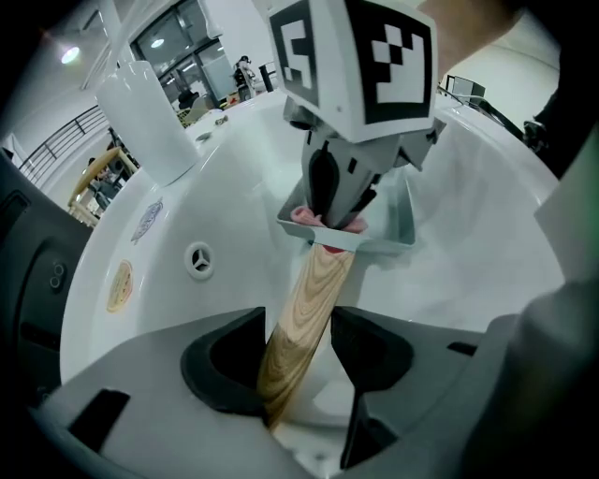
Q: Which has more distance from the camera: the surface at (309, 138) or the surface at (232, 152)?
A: the surface at (232, 152)
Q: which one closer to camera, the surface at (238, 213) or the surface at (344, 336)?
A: the surface at (344, 336)
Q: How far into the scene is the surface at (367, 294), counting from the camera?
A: about 15.3 cm
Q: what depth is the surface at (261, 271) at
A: about 16.0 cm
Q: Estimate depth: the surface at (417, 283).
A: about 14.5 cm
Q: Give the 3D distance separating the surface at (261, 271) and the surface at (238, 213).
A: about 7.1 cm
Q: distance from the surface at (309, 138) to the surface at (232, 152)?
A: about 9.6 cm
